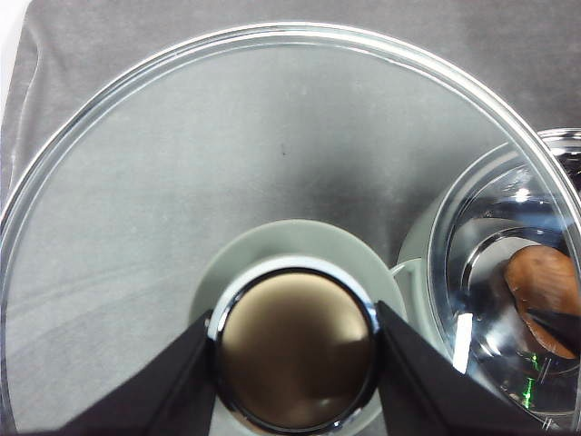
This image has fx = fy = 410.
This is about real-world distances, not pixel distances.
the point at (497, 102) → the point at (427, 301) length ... 7 inches
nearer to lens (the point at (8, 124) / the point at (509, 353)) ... the point at (509, 353)
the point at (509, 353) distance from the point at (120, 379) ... 15 inches
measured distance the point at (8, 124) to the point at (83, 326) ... 11 inches
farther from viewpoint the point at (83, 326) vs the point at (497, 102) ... the point at (83, 326)
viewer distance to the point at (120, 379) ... 16 inches
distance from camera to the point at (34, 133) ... 21 inches
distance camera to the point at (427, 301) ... 12 inches
